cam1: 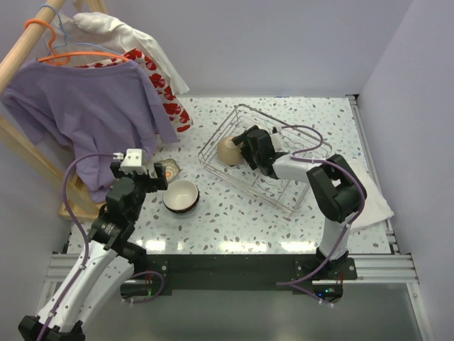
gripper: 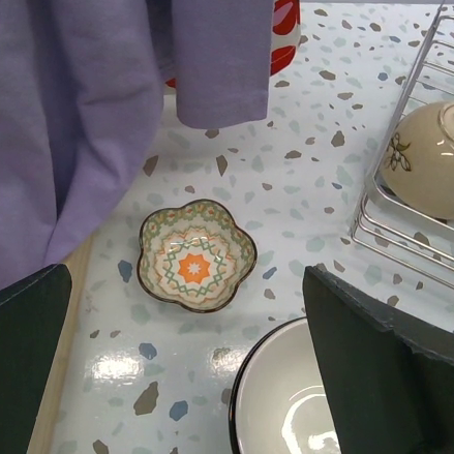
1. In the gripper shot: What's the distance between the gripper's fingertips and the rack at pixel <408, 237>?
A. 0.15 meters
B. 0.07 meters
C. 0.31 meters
C
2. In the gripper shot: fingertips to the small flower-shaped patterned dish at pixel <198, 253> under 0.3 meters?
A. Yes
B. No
A
